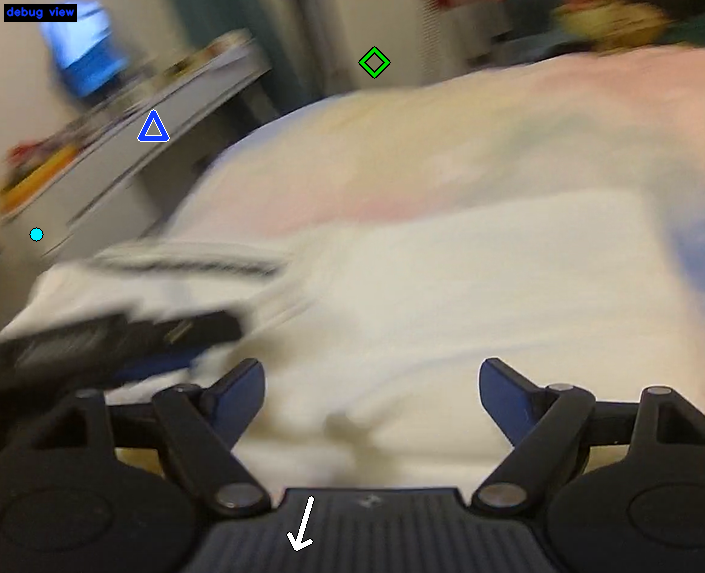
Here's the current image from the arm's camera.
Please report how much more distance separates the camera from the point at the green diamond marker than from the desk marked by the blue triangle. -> Roughly 0.39 m.
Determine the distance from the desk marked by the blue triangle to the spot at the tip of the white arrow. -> roughly 1.58 m
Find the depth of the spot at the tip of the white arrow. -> Close to 0.05 m.
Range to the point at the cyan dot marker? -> Roughly 1.05 m.
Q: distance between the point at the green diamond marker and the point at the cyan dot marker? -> Approximately 1.47 m.
